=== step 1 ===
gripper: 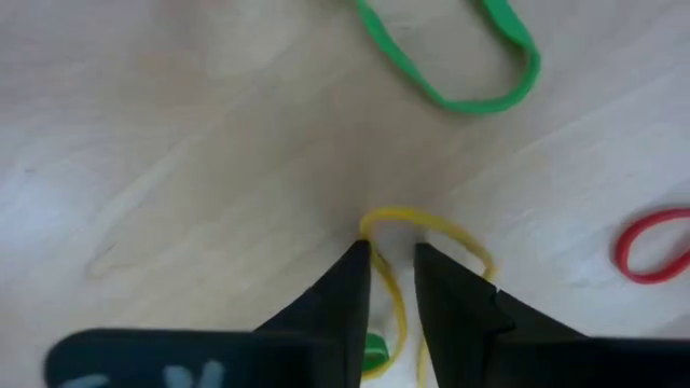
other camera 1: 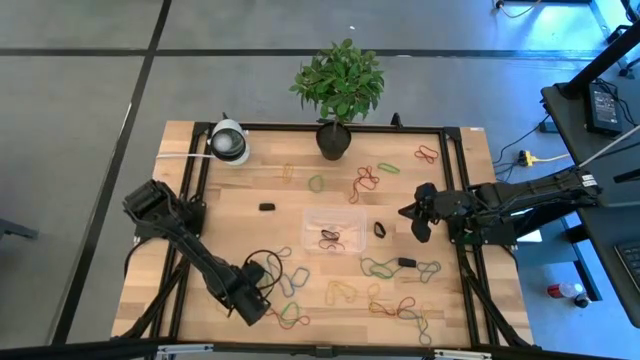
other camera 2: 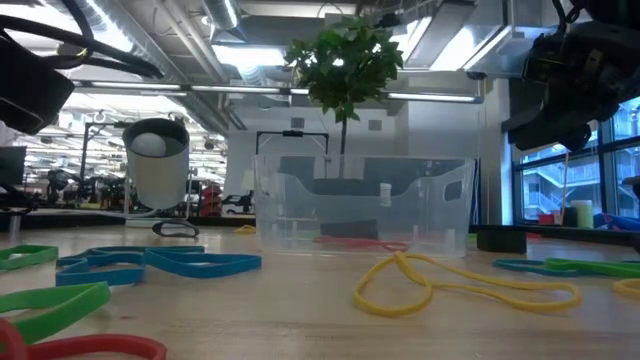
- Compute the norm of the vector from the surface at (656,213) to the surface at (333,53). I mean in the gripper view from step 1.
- 9.1 centimeters.
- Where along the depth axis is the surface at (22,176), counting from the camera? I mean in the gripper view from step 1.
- 8.8 centimeters.
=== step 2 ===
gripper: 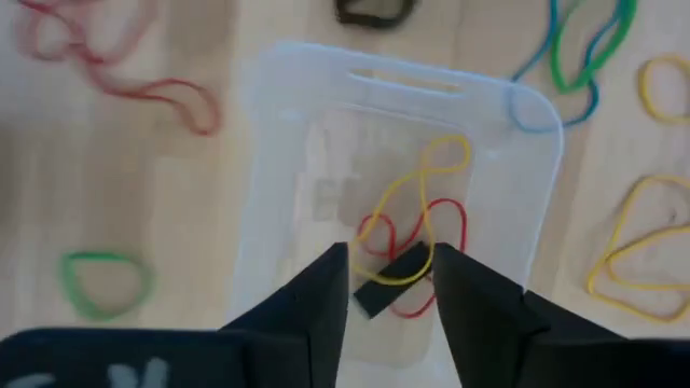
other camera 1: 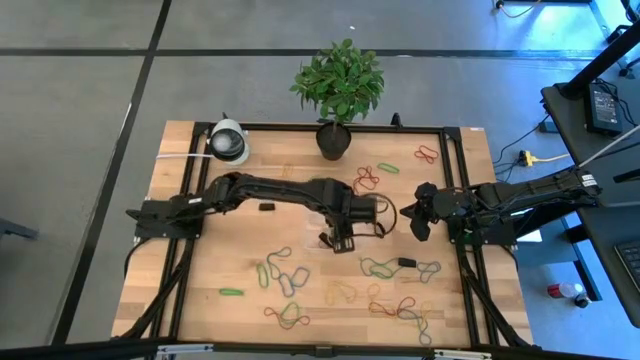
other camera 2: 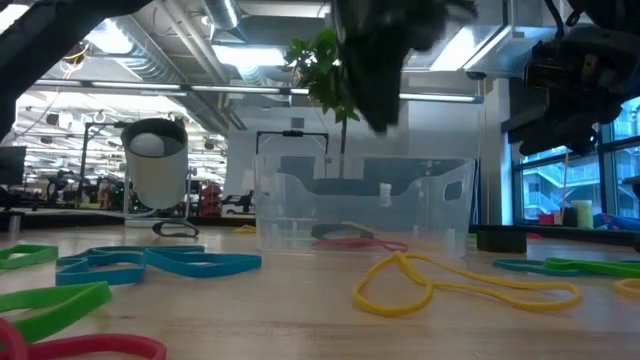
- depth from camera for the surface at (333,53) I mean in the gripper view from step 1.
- 7.6 centimeters.
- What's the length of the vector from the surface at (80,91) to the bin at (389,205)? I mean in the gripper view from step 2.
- 22.2 centimeters.
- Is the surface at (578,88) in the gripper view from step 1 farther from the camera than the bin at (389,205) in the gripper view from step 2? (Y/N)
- N.
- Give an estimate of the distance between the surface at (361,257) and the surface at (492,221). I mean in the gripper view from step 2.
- 8.9 centimeters.
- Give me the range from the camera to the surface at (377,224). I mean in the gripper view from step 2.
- 23.2 centimeters.
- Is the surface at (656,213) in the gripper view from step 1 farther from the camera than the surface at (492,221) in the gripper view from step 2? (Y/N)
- N.
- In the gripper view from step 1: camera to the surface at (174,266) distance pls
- 9.9 centimeters.
